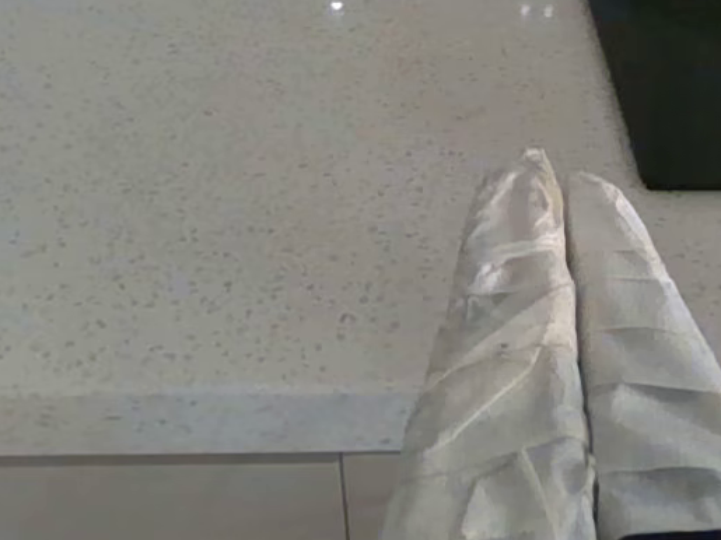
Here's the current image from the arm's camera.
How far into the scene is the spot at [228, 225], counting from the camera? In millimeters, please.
366
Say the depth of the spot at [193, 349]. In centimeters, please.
32.3
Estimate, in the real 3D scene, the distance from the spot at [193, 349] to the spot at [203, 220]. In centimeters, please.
6.6
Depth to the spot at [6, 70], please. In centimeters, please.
44.6
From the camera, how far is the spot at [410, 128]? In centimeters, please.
40.8
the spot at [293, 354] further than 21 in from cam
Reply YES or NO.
NO.
